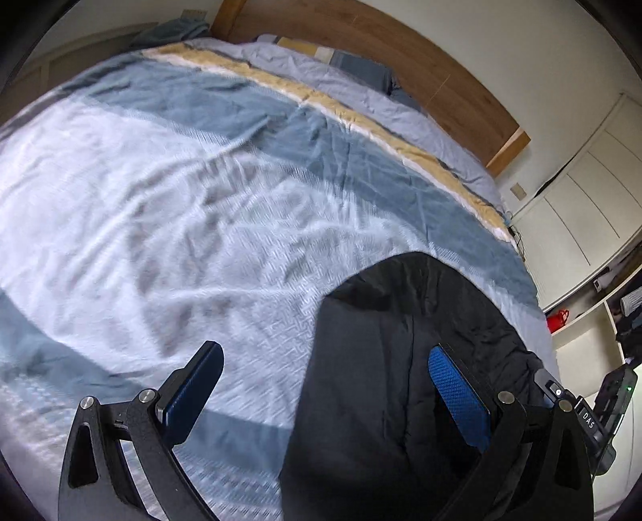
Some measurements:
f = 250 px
Is the spot at pixel (255, 136) out past 7 inches from the camera? (yes/no)
Answer:
yes
Would you say the spot at pixel (425, 305) is behind the spot at pixel (144, 403), depth-wise, from the camera's view? (yes/no)
Answer:
yes
how about the spot at pixel (187, 403), is it farther than 3.9 inches from the camera
(yes/no)
Answer:
no
Which sits closer to the camera, the spot at pixel (454, 162) or the spot at pixel (411, 305), in this frame?
Answer:
the spot at pixel (411, 305)
Estimate the camera's range to the spot at pixel (153, 334). Answer in inches. A rough figure will do. Say it as you would aloud.
Answer:
six inches
